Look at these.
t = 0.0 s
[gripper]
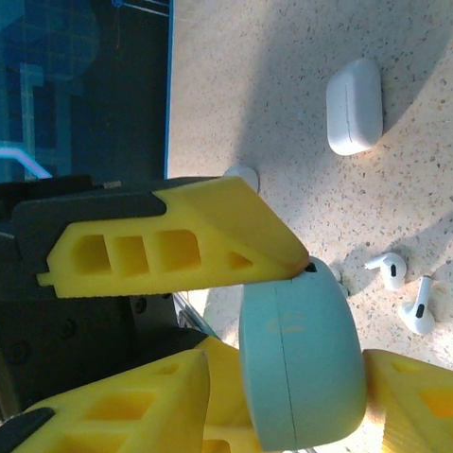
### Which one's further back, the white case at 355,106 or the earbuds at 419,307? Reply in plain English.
The white case is more distant.

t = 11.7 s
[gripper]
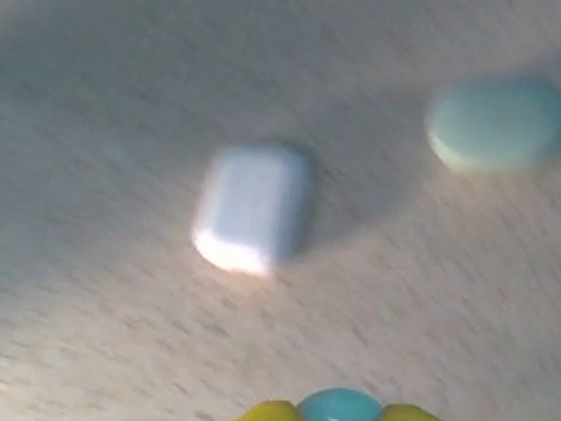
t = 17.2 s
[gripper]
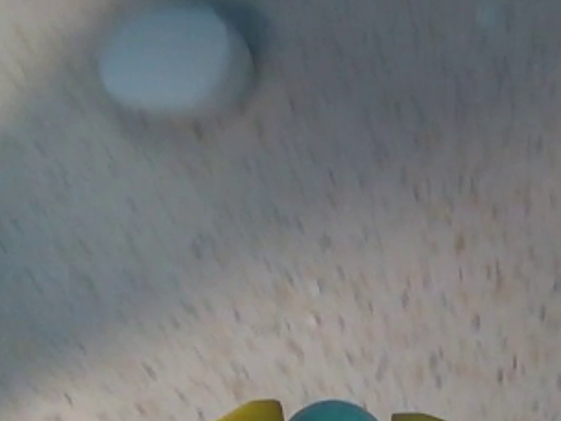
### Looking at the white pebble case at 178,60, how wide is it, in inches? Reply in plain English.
Around 2.4 in across.

